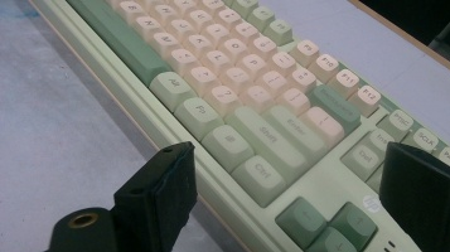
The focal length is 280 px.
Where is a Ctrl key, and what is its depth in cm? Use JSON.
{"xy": [262, 182], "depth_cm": 12.9}
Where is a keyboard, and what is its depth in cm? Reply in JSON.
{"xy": [225, 85], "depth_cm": 16.8}
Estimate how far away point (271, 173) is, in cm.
13.2
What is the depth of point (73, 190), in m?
0.128
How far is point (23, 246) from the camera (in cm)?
10.9
